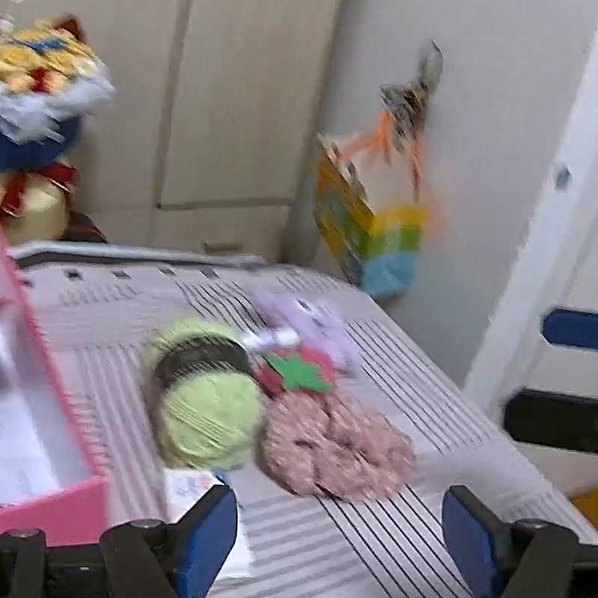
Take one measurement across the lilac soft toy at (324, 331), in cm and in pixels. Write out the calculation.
Actual size: about 10.6 cm
Endpoints: (265, 291), (358, 355)
Size in the image = sqrt((358 - 265)^2 + (355 - 291)^2) = 113 px
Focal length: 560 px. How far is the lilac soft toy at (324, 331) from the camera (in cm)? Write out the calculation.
Distance from the camera = focal length * actual size / size in the image = 560 * 10.6 / 113 = 52.5 cm
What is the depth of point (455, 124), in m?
0.871
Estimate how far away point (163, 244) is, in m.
1.193
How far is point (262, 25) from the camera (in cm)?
99.7
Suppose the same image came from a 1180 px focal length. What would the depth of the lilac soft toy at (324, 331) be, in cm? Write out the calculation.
Distance from the camera = focal length * actual size / size in the image = 1180 * 10.6 / 113 = 110.7 cm
